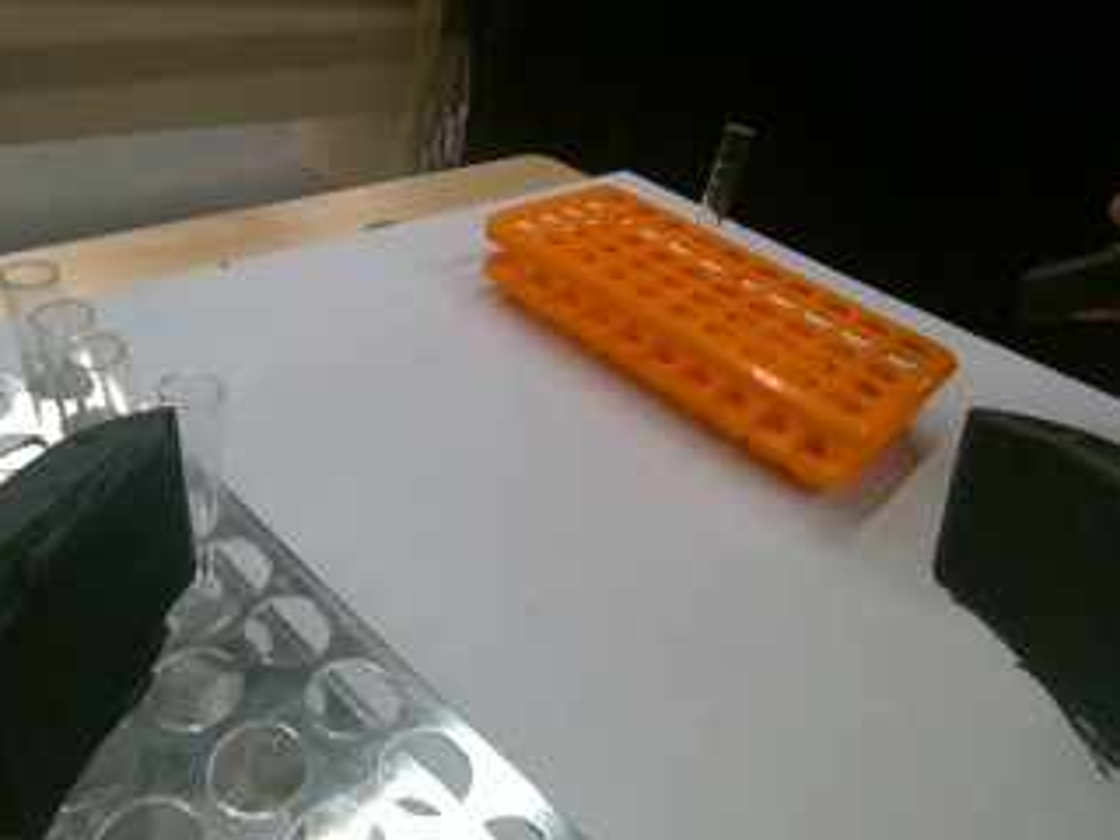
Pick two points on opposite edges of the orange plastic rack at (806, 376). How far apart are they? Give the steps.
Physical size ≈ 24.1 cm
Edges: (506, 211), (901, 430)
Size in pixels = √((901 − 506)² + (430 − 211)²) = 452 px
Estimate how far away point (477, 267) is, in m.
0.494
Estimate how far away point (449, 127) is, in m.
1.849
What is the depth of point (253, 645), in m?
0.170
